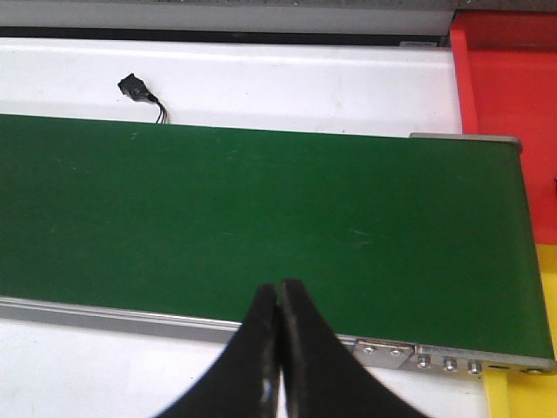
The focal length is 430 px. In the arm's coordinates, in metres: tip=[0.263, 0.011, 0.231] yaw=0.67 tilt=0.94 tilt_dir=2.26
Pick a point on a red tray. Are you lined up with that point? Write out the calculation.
Red tray: pixel (503, 51)
Going straight down, the gripper lands at: (295, 402)
Gap right in the image ≈ 0.222 m
Gap up in the image ≈ 0.324 m
Image right, in the arm's axes = (cos(yaw), sin(yaw)) = (cos(0.67), sin(0.67)) = (0.784, 0.621)
Image up, in the arm's axes = (-sin(yaw), cos(yaw)) = (-0.621, 0.784)
Move = gap right * image right + gap up * image up = 0.222 * (0.784, 0.621) + 0.324 * (-0.621, 0.784) = (-0.027, 0.392) m
Target = tip + move = (0.263, 0.011) + (-0.027, 0.392) = (0.236, 0.403) m
Distance to move = sqrt((-0.027)^2 + 0.392^2) = 0.393 m
Lined up (within 0.02 m)? 0.393 >= 0.02, so no
